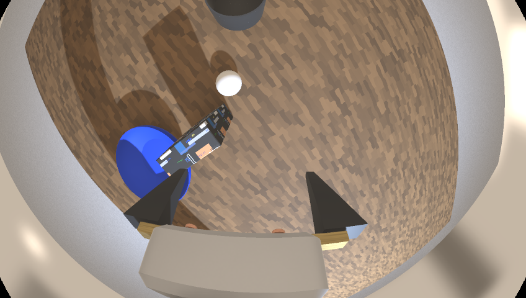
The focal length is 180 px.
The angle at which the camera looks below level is 68 deg.
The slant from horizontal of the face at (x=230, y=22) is 90 deg.
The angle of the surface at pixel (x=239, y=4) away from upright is 90 deg.
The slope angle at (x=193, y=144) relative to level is 0 deg.
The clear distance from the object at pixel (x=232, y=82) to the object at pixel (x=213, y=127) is 16 mm.
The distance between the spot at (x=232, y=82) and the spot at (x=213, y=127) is 95 mm.
